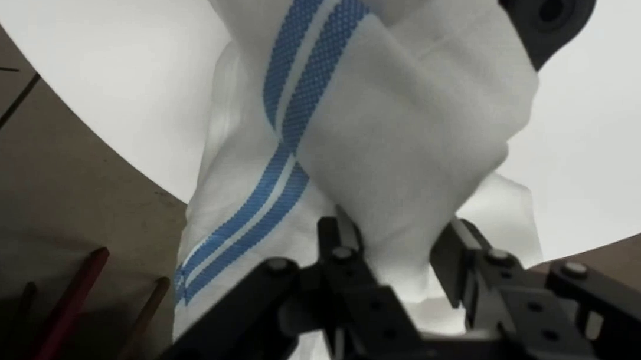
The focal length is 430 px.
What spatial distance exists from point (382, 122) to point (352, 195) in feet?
0.088

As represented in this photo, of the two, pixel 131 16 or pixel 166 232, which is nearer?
pixel 131 16

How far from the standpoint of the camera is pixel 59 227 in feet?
4.232

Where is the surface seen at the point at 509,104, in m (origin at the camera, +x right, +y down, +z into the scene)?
(0.058, -0.023, 0.134)

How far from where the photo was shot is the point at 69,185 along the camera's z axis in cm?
122.0

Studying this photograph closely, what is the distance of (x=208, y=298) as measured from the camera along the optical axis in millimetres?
209

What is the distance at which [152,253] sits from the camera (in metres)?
1.377

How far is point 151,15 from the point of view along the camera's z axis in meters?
0.339

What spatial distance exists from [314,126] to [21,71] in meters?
1.169

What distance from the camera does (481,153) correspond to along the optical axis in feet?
0.437

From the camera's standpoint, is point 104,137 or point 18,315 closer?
point 104,137

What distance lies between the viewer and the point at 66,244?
1322 mm

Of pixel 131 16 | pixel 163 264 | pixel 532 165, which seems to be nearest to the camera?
pixel 131 16

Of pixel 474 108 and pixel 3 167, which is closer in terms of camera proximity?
pixel 474 108

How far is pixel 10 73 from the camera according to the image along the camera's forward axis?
1038mm

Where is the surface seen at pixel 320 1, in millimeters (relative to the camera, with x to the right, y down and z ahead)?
(0, -56, 136)

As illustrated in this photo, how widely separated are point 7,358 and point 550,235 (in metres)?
1.716

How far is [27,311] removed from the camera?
1.422 m

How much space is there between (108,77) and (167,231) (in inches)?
41.24

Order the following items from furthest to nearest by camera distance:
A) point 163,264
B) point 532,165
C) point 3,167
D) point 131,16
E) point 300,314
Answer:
point 163,264
point 3,167
point 532,165
point 131,16
point 300,314

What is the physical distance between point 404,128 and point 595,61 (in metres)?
0.353

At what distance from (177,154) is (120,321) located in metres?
1.347

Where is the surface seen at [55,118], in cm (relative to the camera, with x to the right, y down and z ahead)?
(-68.5, -16.0, 111.0)
